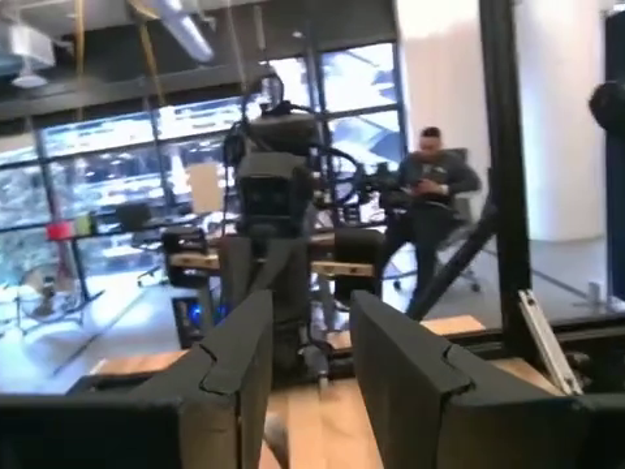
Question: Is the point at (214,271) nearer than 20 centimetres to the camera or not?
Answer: No.

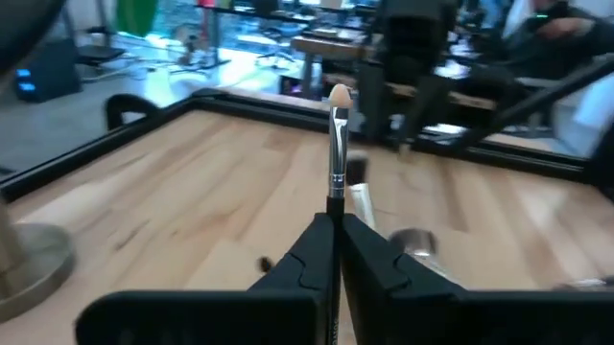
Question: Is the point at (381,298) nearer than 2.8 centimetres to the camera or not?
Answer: No.

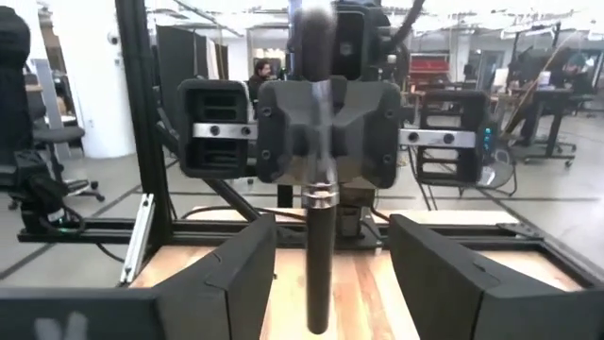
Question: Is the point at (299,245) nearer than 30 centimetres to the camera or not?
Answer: No.

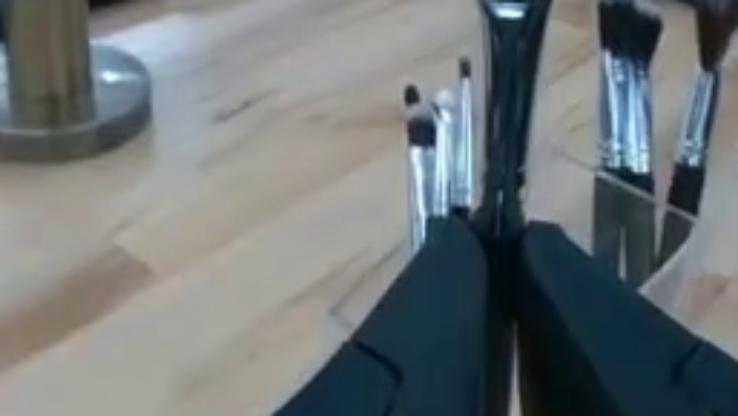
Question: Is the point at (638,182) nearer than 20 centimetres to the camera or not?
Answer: No.

